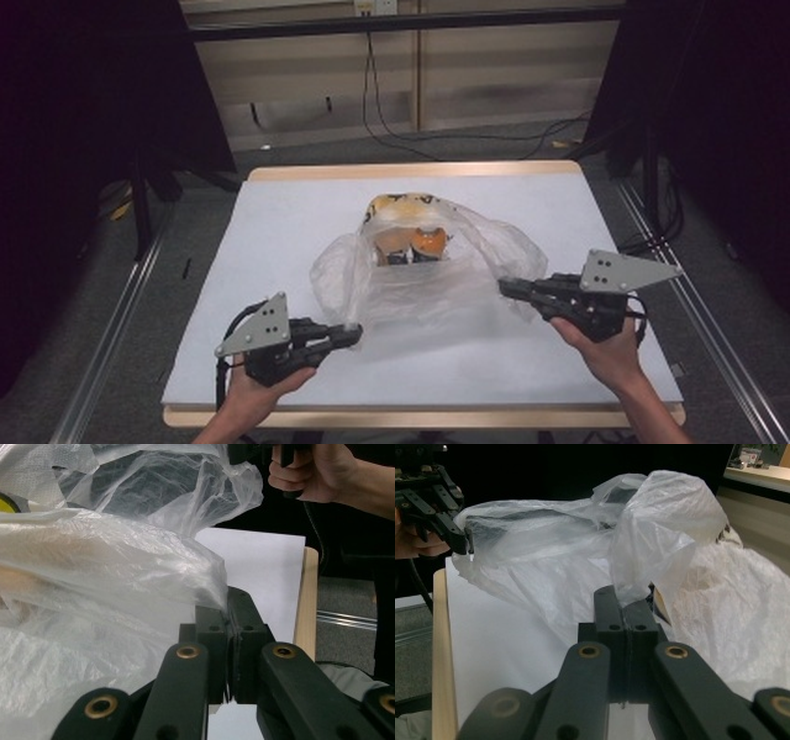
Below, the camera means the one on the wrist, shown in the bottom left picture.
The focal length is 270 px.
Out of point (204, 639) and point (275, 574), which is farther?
point (275, 574)

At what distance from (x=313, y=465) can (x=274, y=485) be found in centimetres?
4.6

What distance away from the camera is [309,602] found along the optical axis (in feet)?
1.264

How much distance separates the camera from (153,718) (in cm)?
5.0

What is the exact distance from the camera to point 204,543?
548 mm

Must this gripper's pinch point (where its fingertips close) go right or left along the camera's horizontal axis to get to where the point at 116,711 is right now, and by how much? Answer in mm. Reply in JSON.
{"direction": "left", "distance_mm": 25}

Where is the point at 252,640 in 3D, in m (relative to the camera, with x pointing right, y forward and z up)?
(0.016, 0.077, -0.014)

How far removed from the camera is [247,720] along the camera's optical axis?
239 mm

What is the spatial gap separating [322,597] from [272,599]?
1.044 m

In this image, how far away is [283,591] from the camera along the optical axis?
0.389m

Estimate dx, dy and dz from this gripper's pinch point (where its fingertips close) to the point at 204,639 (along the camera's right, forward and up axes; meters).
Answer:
(-0.007, -0.031, -0.008)

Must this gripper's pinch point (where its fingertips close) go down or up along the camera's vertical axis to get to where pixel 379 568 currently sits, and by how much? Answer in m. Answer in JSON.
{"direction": "up", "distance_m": 0.040}

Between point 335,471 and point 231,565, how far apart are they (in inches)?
8.42

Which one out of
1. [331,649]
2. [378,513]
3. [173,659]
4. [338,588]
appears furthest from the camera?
[338,588]

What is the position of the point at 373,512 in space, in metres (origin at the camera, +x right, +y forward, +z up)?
(0.237, 0.360, 0.107)

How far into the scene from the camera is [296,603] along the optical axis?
365mm

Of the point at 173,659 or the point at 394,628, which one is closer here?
the point at 173,659

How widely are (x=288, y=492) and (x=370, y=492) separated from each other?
10.1 cm

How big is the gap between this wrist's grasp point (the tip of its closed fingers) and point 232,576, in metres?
0.326

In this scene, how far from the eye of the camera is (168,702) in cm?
5.4

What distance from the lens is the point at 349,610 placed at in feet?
3.978

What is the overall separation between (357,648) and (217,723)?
39.68 inches

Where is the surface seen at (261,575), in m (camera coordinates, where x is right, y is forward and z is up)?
(0.102, 0.430, 0.027)

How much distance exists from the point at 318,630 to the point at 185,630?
116.0 centimetres

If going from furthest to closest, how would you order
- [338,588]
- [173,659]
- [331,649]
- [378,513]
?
[338,588]
[331,649]
[378,513]
[173,659]

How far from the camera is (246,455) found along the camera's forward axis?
238mm
